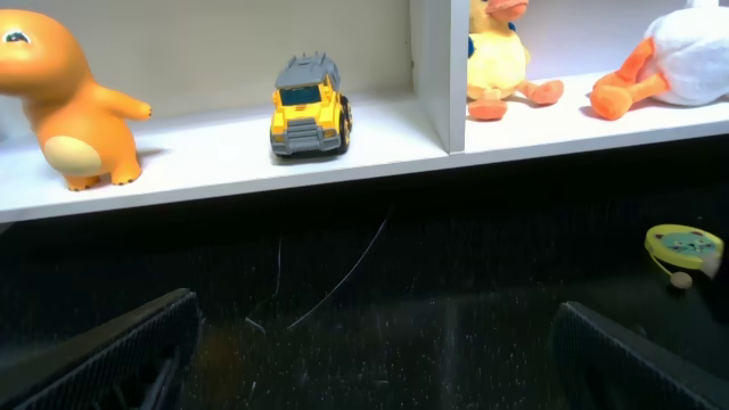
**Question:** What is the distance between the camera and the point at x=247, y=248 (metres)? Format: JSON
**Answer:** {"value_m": 0.378}

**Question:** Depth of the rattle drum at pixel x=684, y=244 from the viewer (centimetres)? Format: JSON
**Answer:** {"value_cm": 29.4}

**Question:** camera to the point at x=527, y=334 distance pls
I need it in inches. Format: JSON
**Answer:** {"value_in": 10.0}

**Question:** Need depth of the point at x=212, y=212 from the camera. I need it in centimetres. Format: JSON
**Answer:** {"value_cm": 44.7}

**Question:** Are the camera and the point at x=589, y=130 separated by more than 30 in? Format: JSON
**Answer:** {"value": false}

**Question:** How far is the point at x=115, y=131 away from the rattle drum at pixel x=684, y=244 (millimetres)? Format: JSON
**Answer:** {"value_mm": 469}

